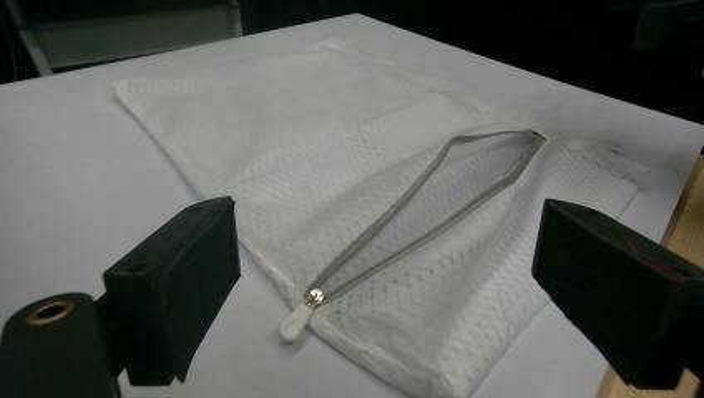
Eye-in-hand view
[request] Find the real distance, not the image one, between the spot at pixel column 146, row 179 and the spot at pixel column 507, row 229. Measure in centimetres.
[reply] 25.0
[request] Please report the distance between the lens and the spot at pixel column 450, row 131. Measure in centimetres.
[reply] 32.8
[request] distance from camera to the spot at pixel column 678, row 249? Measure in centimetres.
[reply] 23.8
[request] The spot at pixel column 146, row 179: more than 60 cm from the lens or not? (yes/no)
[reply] no
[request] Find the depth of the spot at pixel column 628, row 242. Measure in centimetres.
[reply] 7.3
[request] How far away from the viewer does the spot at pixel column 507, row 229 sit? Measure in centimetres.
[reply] 23.8
